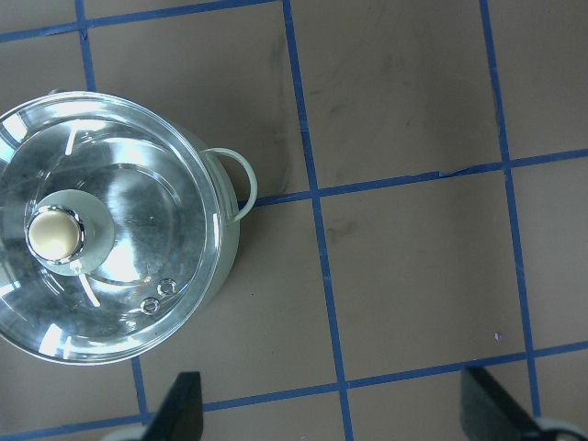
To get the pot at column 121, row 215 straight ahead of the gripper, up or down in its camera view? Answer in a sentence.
As shown by the wrist cam, the gripper reaches the pot in aim by moving up.
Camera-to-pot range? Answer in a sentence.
From the lens, the pot is about 42.9 centimeters away.
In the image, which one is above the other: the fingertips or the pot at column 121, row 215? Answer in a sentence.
The pot at column 121, row 215 appears above the fingertips in the image.
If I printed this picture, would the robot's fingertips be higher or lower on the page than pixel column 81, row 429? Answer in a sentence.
The robot's fingertips are higher in the picture.
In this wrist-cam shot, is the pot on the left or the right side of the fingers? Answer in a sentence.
In this image, the pot sits on the gripper's left.
